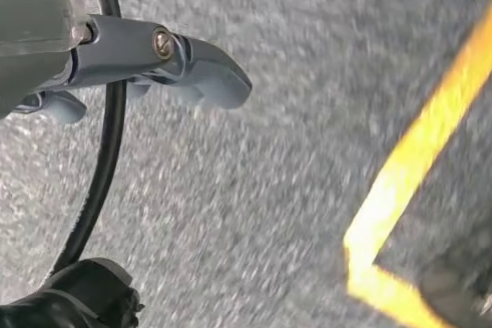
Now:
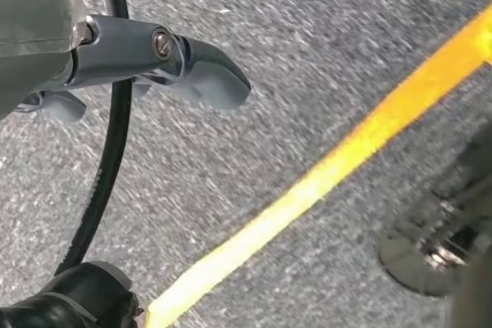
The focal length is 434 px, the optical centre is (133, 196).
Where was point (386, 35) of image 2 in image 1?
out of view
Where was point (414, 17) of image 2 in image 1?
out of view
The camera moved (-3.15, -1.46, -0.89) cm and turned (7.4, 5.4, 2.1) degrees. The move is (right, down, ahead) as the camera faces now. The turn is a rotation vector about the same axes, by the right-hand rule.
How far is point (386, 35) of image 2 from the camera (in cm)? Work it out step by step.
Match in image 1: out of view, so can't triangulate
Depth ≈ 69.3 cm
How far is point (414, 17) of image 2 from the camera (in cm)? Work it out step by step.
Match in image 1: out of view, so can't triangulate
Depth ≈ 67.8 cm
